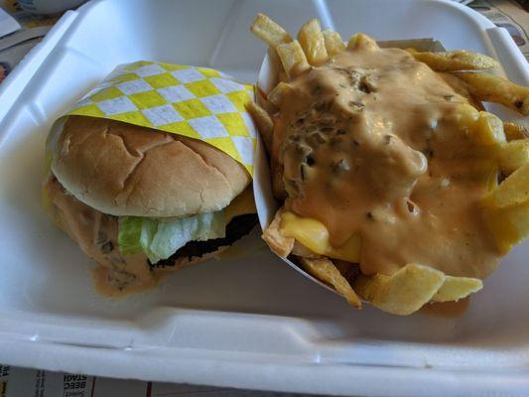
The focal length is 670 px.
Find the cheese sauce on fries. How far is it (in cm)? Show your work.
Position in the image: (389, 161)
Edges: (300, 71), (494, 266)
Apparent span = sqrt((494 - 300)^2 + (266 - 71)^2) = 275 px
Physical span: about 13.4 cm
Distance from the camera = focal length * physical span / apparent span = 670 * 13.4 / 275 = 32.6 cm
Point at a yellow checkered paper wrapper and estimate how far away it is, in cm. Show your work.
Position in the image: (179, 104)
Edges: (97, 86), (252, 122)
Apparent span = sqrt((252 - 97)^2 + (122 - 86)^2) = 159 px
Physical span: about 8.6 cm
Distance from the camera = focal length * physical span / apparent span = 670 * 8.6 / 159 = 36.2 cm
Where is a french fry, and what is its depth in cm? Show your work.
Position in the image: (455, 61)
Edges: (406, 49), (498, 64)
Apparent span = sqrt((498 - 406)^2 + (64 - 49)^2) = 93 px
Physical span: about 5.3 cm
Distance from the camera = focal length * physical span / apparent span = 670 * 5.3 / 93 = 38.2 cm
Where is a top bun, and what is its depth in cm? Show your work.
Position in the image: (143, 170)
Edges: (54, 154), (244, 188)
Apparent span = sqrt((244 - 54)^2 + (188 - 154)^2) = 193 px
Physical span: about 9.7 cm
Distance from the camera = focal length * physical span / apparent span = 670 * 9.7 / 193 = 33.7 cm
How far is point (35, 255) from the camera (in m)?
0.36
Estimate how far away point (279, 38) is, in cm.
40.2
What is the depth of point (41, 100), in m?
0.40
